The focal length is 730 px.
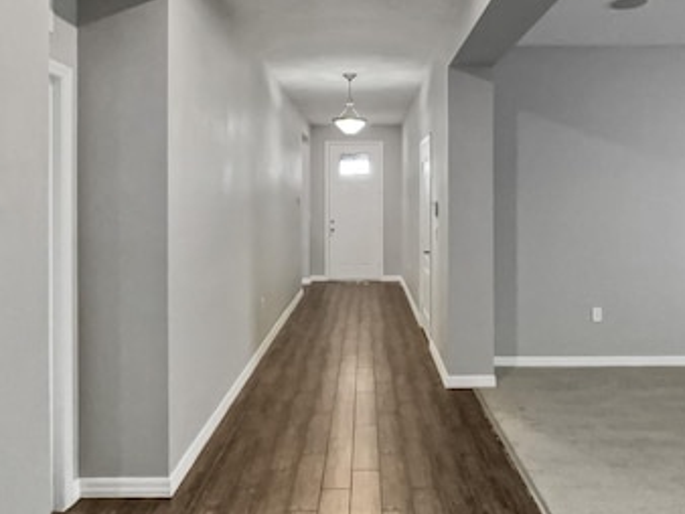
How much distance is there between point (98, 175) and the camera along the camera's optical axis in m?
3.33

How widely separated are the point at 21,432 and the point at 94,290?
147cm

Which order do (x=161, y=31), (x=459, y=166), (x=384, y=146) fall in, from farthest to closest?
(x=384, y=146), (x=459, y=166), (x=161, y=31)

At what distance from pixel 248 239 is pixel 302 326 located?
2380mm

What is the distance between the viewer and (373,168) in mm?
11917

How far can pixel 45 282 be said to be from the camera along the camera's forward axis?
2088 mm

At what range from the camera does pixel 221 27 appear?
4471 mm

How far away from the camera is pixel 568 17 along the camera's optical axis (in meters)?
4.86

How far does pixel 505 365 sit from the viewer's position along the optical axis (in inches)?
229

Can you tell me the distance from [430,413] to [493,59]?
2.36 m

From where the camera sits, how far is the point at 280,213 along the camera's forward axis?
764cm

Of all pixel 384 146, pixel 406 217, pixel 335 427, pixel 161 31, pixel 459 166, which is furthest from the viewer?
pixel 384 146

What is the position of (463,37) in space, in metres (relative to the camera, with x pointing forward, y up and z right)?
(4.25, 1.30, 0.72)

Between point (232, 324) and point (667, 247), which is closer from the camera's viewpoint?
point (232, 324)

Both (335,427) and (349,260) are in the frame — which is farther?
(349,260)

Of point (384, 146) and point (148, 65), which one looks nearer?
point (148, 65)

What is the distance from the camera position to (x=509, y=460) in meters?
3.68

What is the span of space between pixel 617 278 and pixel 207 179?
3.47m

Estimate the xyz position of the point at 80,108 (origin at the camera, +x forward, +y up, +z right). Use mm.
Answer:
(3313, 656, -1145)

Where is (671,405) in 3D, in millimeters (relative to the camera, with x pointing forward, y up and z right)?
(4593, -978, 2166)

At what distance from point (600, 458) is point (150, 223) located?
2500 millimetres

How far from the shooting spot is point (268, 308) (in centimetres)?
674

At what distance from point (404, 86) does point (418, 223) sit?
4.92 feet
